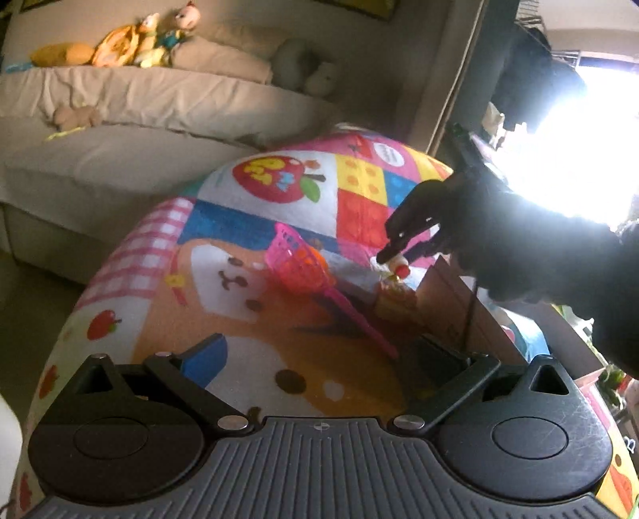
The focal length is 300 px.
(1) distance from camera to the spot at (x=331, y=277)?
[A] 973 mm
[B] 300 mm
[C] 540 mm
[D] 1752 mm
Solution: [B]
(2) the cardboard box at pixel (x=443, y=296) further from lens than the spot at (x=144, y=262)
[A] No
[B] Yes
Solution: [B]
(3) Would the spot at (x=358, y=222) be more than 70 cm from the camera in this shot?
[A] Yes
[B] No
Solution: [B]
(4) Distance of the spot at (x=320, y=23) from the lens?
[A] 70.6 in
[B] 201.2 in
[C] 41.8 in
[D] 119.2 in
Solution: [C]
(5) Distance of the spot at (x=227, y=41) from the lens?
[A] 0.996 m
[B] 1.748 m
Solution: [A]
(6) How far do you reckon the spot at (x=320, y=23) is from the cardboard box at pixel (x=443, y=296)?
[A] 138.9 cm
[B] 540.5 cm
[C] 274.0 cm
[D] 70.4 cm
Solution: [A]
